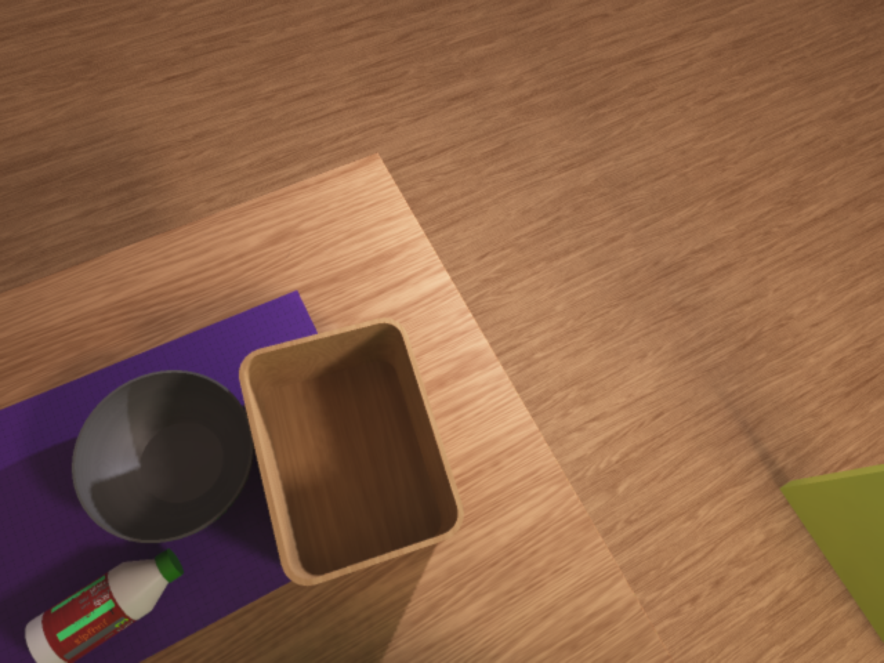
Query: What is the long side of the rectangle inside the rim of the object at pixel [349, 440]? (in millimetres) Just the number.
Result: 211
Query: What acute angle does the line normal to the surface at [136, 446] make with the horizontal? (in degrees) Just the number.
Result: 52
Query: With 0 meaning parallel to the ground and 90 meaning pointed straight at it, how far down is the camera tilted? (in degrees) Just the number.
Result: 69
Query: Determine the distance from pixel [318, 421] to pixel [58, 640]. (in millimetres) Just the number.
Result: 308
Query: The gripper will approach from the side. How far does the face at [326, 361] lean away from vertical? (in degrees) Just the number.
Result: 0
